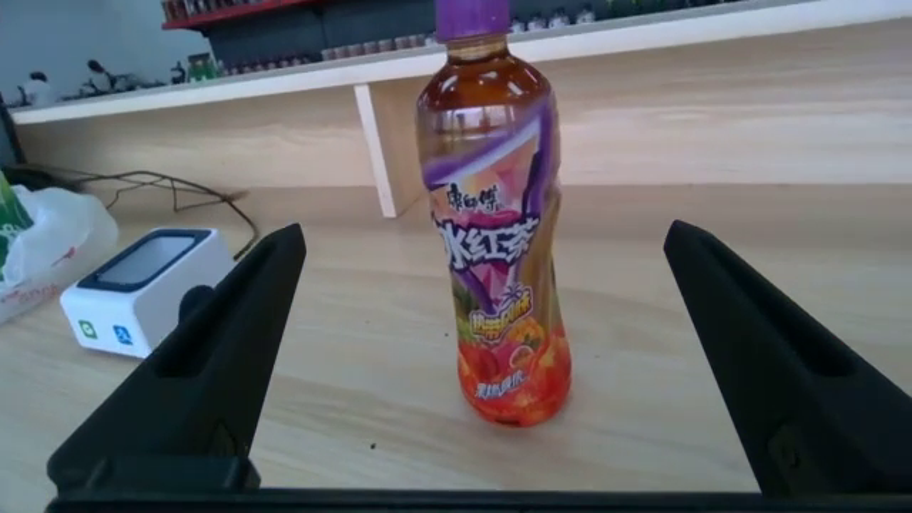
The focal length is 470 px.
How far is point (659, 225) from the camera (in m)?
0.416
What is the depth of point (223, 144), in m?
0.728
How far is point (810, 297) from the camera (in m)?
0.306
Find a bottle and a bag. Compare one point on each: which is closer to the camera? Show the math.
Bottle: pixel (489, 137), depth ≈ 18.0 cm
Bag: pixel (67, 242), depth ≈ 52.3 cm
Depths: 18.0 < 52.3
Closer to the camera: bottle
